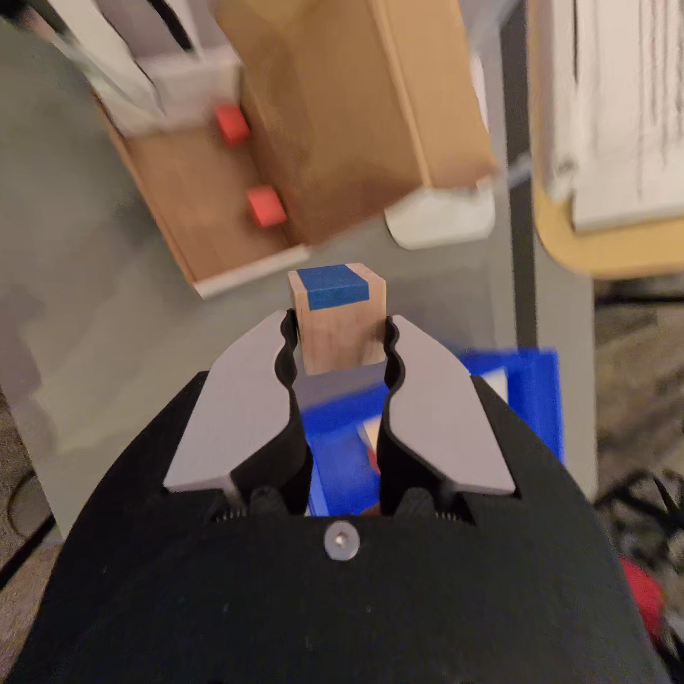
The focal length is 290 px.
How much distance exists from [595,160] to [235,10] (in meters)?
0.254

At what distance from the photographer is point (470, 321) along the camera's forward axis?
407 millimetres

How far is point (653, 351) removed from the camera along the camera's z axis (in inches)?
75.06

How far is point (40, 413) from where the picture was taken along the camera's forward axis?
0.243 meters

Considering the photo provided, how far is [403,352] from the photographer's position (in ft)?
0.330

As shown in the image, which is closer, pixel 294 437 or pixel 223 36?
pixel 294 437

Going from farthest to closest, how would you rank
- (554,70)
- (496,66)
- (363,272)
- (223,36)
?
(496,66) > (223,36) > (554,70) > (363,272)

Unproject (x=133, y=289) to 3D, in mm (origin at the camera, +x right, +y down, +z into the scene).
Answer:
(-184, -46, 258)

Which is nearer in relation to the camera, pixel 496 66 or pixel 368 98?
pixel 368 98

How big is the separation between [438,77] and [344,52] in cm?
6.5

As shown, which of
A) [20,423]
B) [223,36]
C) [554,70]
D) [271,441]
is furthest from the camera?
[223,36]

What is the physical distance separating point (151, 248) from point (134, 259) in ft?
0.056

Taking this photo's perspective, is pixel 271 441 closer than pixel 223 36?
Yes

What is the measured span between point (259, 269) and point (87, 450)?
22.0 centimetres

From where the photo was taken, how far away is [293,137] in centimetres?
23.9

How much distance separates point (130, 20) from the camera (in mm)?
237

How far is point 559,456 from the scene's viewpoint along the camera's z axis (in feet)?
1.162

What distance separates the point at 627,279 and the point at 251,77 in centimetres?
234.1

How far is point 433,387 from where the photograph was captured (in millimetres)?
86

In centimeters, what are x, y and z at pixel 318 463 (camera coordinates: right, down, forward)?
(-2.8, 14.4, 34.4)

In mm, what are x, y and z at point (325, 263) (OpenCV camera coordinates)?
(-18, -85, 321)

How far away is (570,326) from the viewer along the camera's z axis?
1.607ft

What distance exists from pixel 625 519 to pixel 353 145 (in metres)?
3.034
